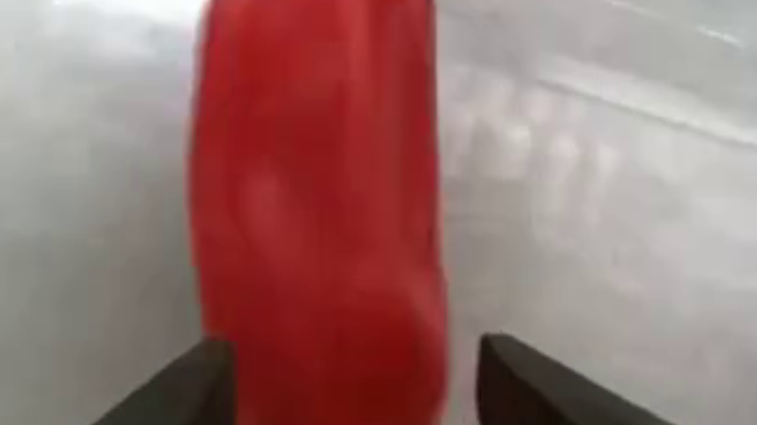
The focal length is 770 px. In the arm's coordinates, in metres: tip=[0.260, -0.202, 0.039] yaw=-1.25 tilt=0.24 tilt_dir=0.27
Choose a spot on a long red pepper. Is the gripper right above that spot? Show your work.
Long red pepper: pixel (321, 216)
Spot straight below the gripper: (353, 357)
Error right in the picture ≈ -0.005 m
Error up in the picture ≈ 0.023 m
Picture right, in the arm's axes = (cos(yaw), sin(yaw)) = (cos(-1.25), sin(-1.25)) = (0.315, -0.949)
Picture up, in the arm's axes = (-sin(yaw), cos(yaw)) = (0.949, 0.315)
Move = error right × picture right + error up × picture up = -0.005 × (0.315, -0.949) + 0.023 × (0.949, 0.315) = (0.020, 0.012) m
Target = tip + move = (0.260, -0.202) + (0.020, 0.012) = (0.280, -0.190) m
Distance to move = √(0.020² + 0.012²) = 0.023 m
Lined up (within 0.02 m)? 0.023 ≥ 0.02, so no
